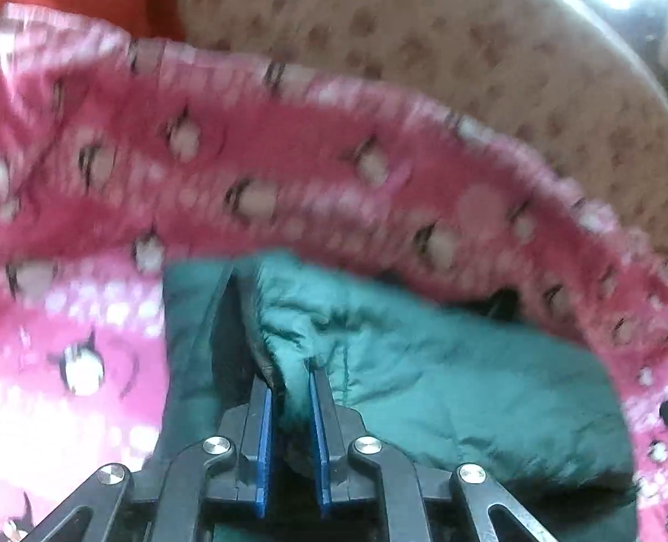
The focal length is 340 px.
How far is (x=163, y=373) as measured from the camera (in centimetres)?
20.9

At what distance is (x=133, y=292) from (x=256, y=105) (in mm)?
204

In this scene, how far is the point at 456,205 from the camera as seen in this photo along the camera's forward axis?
34.0 cm

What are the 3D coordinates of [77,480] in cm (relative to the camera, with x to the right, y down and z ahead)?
(-14.3, 11.9, 12.6)

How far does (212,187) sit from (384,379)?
9.55 inches

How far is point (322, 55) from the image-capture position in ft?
1.045

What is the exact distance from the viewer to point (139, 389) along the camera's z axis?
191 millimetres

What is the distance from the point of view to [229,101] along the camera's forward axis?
27.5cm

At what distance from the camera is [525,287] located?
0.366 m

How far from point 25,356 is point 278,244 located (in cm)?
25.0

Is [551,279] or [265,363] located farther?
[551,279]

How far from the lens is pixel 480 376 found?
8.03 inches

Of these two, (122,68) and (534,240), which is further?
(534,240)

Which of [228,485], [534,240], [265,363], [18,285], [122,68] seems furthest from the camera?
[534,240]

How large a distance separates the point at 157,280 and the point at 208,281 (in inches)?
4.05

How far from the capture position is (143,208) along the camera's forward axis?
296 mm

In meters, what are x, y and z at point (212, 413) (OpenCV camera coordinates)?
(-0.058, 0.070, 0.150)

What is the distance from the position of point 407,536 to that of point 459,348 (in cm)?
18.6

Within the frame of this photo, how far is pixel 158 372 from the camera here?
0.208 meters

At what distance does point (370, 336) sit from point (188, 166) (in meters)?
0.241

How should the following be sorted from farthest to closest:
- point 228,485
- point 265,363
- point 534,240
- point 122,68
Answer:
point 534,240, point 122,68, point 265,363, point 228,485

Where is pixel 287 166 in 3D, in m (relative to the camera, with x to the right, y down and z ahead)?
(-0.043, -0.101, 0.316)

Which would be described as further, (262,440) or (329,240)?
(329,240)
